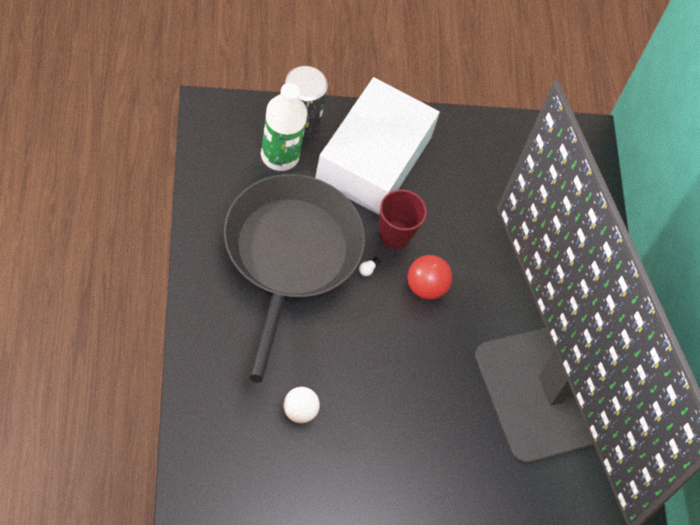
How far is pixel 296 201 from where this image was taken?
231.5cm

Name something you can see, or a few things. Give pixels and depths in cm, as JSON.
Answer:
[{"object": "box", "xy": [376, 144], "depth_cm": 230.0}, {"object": "bulb", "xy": [368, 266], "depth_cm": 224.9}]

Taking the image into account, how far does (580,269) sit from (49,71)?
1773mm

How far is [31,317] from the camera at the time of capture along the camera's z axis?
9.631 ft

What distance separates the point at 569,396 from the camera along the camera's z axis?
2.197 meters

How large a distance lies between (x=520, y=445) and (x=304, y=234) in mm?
518

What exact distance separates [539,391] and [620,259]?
1.470 feet

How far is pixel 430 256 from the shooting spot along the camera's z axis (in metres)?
2.232

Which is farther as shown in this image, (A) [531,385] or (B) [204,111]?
(B) [204,111]

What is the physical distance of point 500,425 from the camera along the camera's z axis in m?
2.163

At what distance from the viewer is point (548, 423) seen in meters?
2.168

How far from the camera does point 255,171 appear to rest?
7.672ft

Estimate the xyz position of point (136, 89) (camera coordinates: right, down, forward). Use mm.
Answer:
(-528, -428, 3266)

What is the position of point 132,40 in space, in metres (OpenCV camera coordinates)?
(-0.550, -0.561, 3.336)

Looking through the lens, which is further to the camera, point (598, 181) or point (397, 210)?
point (397, 210)

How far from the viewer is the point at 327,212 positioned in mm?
2312

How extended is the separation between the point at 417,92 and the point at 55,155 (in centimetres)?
92.4

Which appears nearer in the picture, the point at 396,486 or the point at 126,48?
the point at 396,486
